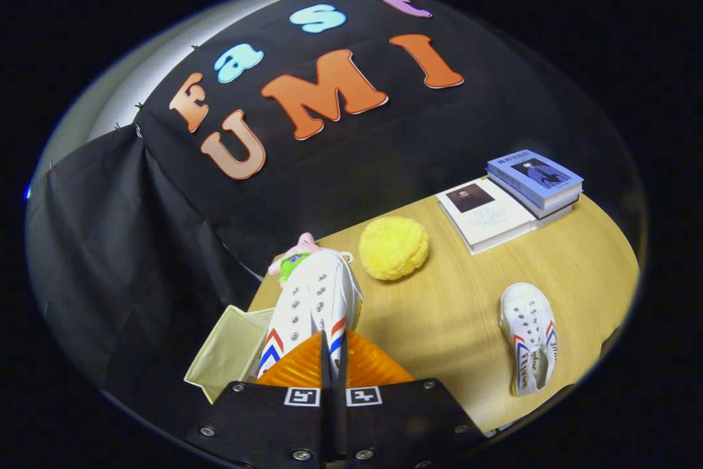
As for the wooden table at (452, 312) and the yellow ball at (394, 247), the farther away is the yellow ball.
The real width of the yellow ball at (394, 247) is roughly 0.155 metres.
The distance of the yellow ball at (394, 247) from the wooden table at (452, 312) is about 0.185 metres.
